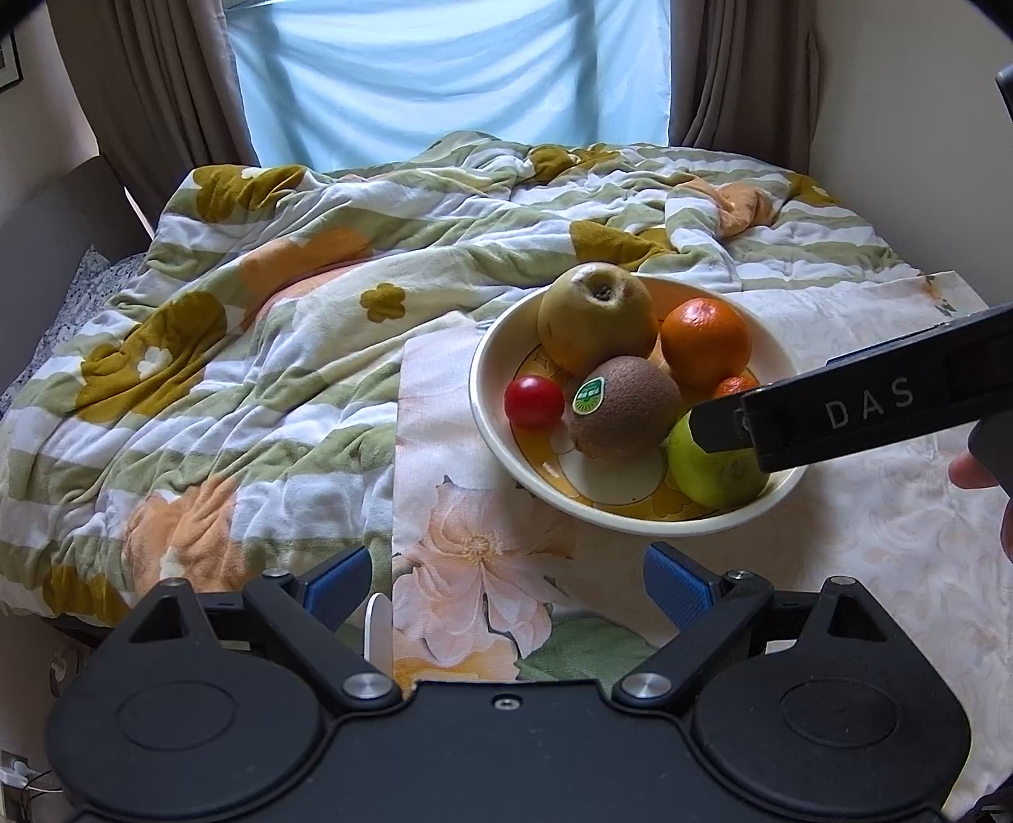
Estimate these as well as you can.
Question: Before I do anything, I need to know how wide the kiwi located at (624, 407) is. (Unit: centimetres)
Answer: 4.8 centimetres

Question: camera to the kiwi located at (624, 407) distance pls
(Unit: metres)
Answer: 0.218 metres

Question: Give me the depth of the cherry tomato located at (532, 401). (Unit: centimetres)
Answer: 24.5 centimetres

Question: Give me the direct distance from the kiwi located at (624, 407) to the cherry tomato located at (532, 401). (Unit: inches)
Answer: 2.0 inches

